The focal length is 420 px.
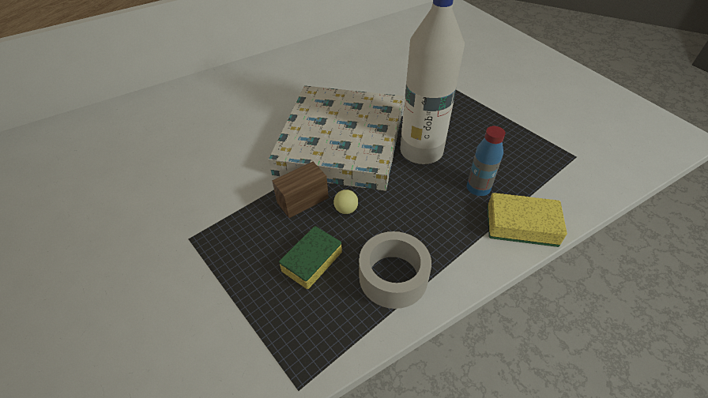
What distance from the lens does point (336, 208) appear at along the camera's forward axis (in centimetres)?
72.5

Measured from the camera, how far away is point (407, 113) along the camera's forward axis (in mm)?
761

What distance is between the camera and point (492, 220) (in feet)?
2.258

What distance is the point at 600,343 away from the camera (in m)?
1.406

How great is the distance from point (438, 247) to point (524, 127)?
1.255 feet

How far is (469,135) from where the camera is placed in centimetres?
87.9

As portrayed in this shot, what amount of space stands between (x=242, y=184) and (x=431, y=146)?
365 millimetres

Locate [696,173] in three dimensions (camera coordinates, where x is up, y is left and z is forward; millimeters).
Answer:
(119, -1584, 1929)

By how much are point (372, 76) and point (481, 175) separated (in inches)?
17.26

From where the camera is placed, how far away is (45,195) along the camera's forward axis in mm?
784

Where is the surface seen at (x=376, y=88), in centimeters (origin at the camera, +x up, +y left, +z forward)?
(26.4, -5.4, 99.9)

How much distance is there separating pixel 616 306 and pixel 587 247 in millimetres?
254

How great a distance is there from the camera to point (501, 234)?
68.9 centimetres

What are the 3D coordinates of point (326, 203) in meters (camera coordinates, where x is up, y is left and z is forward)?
(-0.008, 0.050, 0.759)

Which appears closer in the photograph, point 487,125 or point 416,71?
point 416,71

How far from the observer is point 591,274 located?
158.4cm

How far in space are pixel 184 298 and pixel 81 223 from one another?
10.53 inches

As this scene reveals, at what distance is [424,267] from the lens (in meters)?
0.611

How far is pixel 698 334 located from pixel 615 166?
104.6 centimetres

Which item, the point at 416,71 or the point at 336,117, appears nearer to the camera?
the point at 416,71
